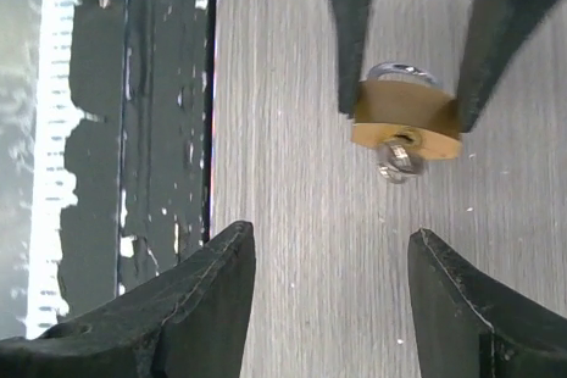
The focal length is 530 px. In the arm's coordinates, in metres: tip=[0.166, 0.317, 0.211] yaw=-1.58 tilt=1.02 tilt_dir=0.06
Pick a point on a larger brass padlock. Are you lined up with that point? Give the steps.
Larger brass padlock: pixel (407, 124)
Where the gripper would land if it went straight down: (368, 243)
Gap right in the image ≈ 0.023 m
Gap up in the image ≈ 0.037 m
Image right, in the arm's axes = (cos(yaw), sin(yaw)) = (cos(-1.58), sin(-1.58)) = (-0.009, -1.000)
Image up, in the arm's axes = (-sin(yaw), cos(yaw)) = (1.000, -0.009)
Move = gap right · image right + gap up · image up = 0.023 · (-0.009, -1.000) + 0.037 · (1.000, -0.009) = (0.037, -0.023) m
New position = tip + move = (0.166, 0.317) + (0.037, -0.023) = (0.203, 0.294) m
Distance to move = √(0.037² + (-0.023)²) = 0.044 m
Lined up (within 0.02 m)? 0.044 ≥ 0.02, so no
